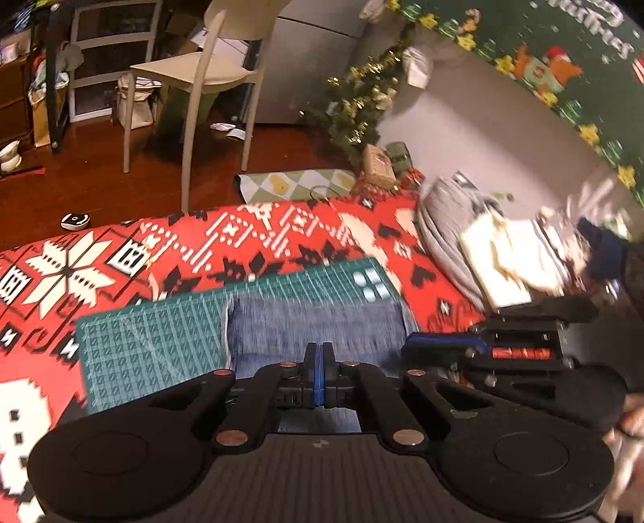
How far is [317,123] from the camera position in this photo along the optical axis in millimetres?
1392

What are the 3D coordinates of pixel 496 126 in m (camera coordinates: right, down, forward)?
(0.692, -0.611, 0.927)

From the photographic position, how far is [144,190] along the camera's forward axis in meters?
0.919

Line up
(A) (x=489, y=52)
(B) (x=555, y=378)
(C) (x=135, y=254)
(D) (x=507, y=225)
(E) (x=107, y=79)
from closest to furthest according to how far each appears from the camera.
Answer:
1. (B) (x=555, y=378)
2. (C) (x=135, y=254)
3. (D) (x=507, y=225)
4. (A) (x=489, y=52)
5. (E) (x=107, y=79)

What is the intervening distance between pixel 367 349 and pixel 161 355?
0.155 metres

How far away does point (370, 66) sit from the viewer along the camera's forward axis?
111.1 centimetres

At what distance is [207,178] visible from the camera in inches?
41.79

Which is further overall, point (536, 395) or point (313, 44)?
point (313, 44)

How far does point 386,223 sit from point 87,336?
0.357 meters

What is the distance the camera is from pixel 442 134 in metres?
1.145

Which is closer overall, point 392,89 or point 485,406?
point 485,406

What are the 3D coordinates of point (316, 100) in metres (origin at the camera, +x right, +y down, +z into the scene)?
(-0.025, -0.964, 1.400)

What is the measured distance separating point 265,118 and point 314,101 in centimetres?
28.2

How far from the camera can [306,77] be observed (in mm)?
1279

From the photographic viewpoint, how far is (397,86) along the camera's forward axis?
47.24 inches

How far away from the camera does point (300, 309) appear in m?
0.226

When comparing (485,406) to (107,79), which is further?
(107,79)

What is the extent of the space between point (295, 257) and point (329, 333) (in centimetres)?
10.3

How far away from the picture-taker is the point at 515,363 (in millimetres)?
135

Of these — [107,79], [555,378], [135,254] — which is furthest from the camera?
[107,79]

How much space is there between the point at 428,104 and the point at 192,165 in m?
1.068

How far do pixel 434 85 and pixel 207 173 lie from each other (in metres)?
1.060

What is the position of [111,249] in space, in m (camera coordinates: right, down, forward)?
(-0.189, -0.028, 0.221)
